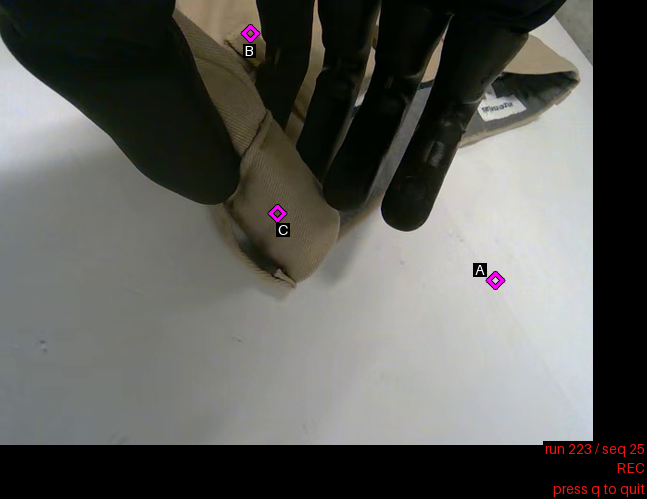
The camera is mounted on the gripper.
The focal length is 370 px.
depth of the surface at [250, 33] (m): 0.17
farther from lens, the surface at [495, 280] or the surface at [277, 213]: surface at [495, 280]
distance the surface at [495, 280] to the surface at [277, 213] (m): 0.14
